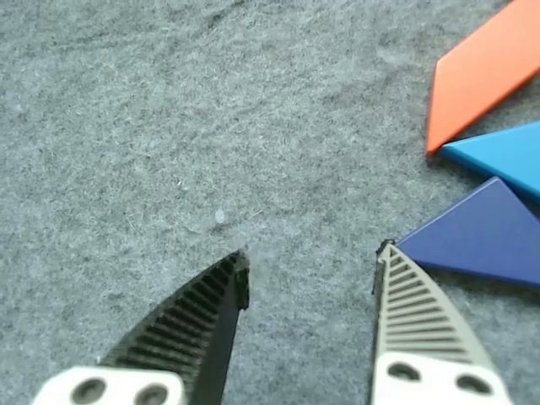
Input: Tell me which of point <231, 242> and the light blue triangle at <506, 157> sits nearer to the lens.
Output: The light blue triangle at <506, 157>, by the look of it.
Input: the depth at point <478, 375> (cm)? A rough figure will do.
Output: Its depth is about 7 centimeters.
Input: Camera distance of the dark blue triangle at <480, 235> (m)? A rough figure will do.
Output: Its depth is about 0.13 meters.
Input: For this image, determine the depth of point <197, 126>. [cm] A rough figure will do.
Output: I'd say 17 centimeters.
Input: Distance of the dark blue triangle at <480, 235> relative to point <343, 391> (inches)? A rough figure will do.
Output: 3 inches
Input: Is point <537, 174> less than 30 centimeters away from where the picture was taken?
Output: Yes
